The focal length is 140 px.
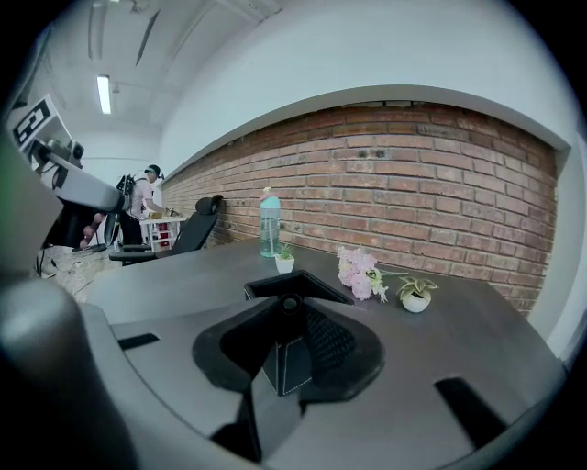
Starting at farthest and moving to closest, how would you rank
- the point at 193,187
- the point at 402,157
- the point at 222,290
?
the point at 193,187 > the point at 402,157 > the point at 222,290

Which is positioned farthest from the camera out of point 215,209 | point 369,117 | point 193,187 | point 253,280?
point 193,187

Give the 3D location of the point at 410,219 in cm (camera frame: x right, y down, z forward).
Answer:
(45.3, -4.3, 43.5)

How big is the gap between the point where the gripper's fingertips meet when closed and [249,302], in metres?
0.027

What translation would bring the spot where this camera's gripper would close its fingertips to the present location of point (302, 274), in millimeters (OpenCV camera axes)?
(22, 8, 82)

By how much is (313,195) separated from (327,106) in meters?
0.424

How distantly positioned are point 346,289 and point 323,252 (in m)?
0.297

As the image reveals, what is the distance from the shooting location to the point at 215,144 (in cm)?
90.5

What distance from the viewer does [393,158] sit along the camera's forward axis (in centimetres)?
43.6

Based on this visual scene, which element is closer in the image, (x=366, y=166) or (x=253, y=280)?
(x=253, y=280)

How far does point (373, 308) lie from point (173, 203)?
303.3cm

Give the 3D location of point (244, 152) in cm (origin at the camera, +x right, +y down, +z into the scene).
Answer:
(-33.2, -55.0, 87.2)

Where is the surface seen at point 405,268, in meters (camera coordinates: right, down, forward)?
(0.453, 0.148, 0.451)

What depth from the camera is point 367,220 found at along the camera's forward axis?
1.728 feet

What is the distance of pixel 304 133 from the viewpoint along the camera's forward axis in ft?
2.042

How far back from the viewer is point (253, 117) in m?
0.616

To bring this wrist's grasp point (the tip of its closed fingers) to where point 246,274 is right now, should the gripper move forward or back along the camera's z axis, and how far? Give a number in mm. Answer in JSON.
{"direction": "forward", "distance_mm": 301}

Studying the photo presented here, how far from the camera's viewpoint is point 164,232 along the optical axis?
1.483 metres

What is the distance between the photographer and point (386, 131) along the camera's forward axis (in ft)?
1.399

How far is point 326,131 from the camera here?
1.845 feet

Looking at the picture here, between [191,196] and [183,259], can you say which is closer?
[183,259]

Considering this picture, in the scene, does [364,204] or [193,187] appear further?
[193,187]

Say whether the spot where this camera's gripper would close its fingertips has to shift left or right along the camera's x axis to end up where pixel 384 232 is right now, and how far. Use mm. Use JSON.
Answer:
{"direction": "right", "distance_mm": 378}

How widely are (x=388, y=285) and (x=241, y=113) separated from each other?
1103 millimetres

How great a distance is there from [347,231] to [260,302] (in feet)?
1.811

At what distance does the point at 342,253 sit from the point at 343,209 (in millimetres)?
240

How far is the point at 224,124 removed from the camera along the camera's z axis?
2.514ft
